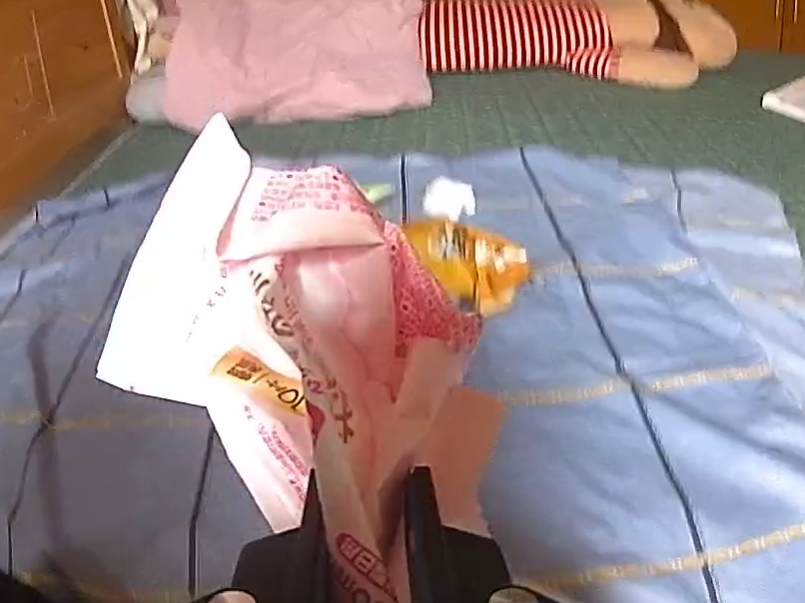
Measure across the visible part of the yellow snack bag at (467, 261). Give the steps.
True size: about 11.2 cm
Endpoints: (405, 226), (516, 289)
Size in the image = sqrt((516 - 405)^2 + (289 - 226)^2) = 128 px
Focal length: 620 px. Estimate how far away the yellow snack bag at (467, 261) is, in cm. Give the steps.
Distance from the camera = focal length * true size / size in the image = 620 * 11.2 / 128 = 54.2 cm
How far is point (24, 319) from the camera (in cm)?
63.0
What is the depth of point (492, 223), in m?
0.68
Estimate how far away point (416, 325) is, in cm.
14.8
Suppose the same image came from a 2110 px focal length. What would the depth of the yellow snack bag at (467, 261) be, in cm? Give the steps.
Distance from the camera = focal length * true size / size in the image = 2110 * 11.2 / 128 = 184.6 cm
